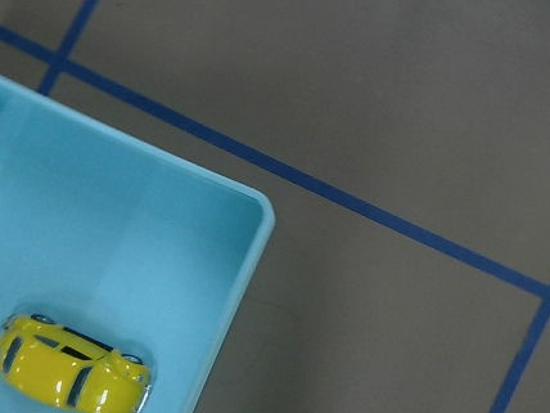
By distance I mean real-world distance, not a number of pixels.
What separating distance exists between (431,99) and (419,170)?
5.1cm

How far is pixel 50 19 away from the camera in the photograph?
45.4cm

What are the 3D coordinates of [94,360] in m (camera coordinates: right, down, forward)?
(-0.122, 0.105, 0.414)

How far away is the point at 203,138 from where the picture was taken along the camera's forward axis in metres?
0.437

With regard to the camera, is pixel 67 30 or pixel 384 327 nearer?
pixel 384 327

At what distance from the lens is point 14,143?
45.5cm

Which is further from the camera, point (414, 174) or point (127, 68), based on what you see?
point (127, 68)

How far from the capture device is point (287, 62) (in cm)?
42.9

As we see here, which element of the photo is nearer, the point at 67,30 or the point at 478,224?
the point at 478,224

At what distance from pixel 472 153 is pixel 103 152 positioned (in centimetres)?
26.7

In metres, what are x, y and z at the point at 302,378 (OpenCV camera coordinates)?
(0.020, 0.124, 0.428)

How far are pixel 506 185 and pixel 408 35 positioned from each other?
0.128m

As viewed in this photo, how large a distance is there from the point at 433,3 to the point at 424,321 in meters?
0.227

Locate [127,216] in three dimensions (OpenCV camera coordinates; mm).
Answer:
(-107, 7, 442)

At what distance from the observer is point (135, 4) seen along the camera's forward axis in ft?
1.461

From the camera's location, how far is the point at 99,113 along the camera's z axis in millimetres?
450

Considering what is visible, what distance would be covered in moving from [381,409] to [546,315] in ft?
0.441

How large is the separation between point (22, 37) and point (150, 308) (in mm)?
224

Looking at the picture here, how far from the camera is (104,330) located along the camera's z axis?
17.47 inches

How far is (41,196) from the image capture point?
451 millimetres

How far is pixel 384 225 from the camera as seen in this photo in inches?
16.51
